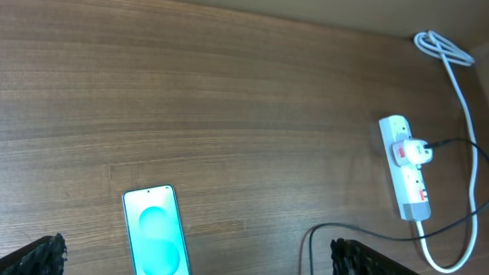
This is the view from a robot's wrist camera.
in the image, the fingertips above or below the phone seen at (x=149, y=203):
below
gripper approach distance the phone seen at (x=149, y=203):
9.9 in
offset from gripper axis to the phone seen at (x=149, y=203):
left 2.8 in; down 6.5 in
